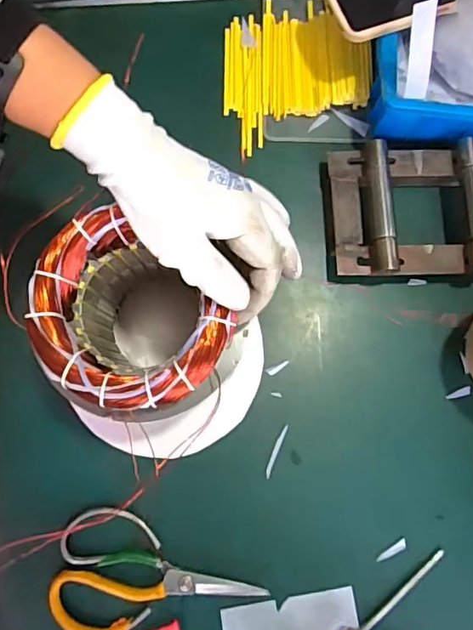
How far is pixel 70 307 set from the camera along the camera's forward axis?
0.36m

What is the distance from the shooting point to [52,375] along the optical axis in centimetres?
32.6

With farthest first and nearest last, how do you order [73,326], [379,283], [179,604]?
[379,283] > [179,604] > [73,326]

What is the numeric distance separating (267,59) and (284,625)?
0.57 meters

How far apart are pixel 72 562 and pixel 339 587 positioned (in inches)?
9.51

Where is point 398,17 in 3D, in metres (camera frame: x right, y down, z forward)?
(0.151, -0.277, 0.456)

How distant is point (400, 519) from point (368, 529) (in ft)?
0.10

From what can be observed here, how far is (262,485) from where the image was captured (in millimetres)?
498

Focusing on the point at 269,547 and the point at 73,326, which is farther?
the point at 269,547

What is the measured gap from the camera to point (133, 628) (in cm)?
47.2

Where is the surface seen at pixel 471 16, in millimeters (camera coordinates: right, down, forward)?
(219, -278, 456)

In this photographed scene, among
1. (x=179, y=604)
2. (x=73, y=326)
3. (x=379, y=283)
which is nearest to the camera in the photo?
(x=73, y=326)

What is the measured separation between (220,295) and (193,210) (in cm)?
5.5

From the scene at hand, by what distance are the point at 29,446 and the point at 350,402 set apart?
0.31 m

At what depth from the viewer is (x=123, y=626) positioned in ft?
1.55

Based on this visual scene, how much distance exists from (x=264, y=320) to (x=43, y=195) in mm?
254

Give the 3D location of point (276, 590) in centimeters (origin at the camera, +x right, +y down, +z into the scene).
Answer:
(3.6, 24.5, 47.8)

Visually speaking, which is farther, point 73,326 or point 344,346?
point 344,346

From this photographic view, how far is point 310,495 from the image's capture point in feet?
1.64

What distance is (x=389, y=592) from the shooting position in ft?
1.59

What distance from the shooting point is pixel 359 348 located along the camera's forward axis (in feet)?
1.71

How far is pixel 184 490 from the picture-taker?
0.49m
